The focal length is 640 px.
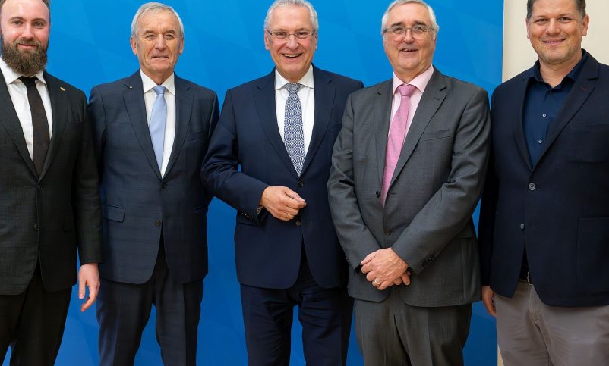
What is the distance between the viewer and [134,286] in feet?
8.76

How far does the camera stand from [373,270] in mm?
2267

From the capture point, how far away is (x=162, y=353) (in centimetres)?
281

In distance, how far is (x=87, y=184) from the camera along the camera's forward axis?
2579mm

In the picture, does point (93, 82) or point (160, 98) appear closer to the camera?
point (160, 98)

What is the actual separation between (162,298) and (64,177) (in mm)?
668

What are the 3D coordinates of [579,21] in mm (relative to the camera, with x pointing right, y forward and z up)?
(949, 2224, 558)

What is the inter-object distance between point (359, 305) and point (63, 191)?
122 cm

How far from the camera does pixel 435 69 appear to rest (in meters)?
2.47

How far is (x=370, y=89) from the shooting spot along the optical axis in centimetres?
251

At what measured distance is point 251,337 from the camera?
2612mm

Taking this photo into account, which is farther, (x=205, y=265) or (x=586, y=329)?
(x=205, y=265)

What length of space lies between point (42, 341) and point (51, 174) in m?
0.65

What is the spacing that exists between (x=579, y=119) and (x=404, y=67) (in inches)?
25.3

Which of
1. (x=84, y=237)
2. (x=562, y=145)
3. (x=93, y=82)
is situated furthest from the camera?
(x=93, y=82)

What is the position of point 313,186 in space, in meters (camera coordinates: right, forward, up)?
(0.04, 2.52, -0.01)

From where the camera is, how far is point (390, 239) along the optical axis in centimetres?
233

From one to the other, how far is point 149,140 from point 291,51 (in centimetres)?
69

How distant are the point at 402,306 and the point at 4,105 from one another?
1.63 meters

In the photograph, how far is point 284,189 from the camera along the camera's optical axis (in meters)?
2.45

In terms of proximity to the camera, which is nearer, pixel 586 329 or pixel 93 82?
pixel 586 329

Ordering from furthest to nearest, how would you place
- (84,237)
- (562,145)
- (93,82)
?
1. (93,82)
2. (84,237)
3. (562,145)

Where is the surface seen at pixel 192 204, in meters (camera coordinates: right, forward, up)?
(-0.48, 2.73, -0.09)
